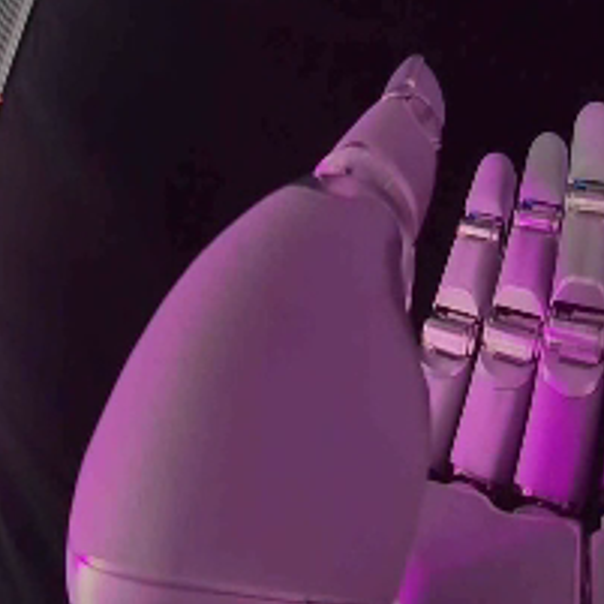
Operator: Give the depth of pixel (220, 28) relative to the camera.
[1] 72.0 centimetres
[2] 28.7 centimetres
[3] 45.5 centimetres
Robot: [1]
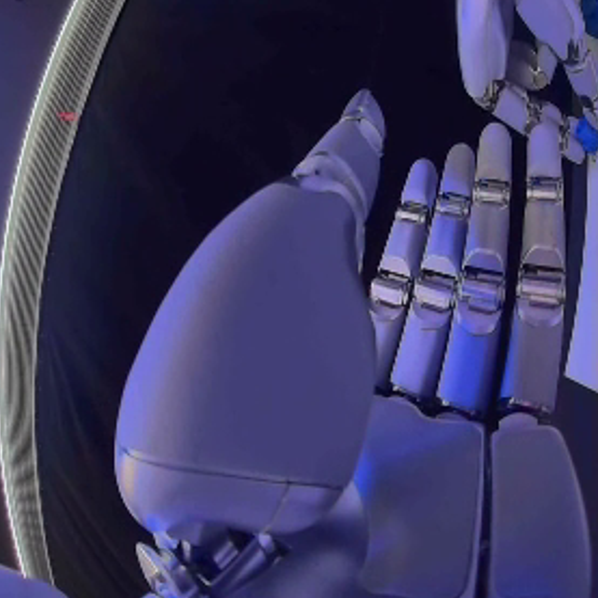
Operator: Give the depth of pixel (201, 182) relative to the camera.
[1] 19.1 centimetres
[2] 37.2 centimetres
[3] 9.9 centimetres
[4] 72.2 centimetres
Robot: [4]
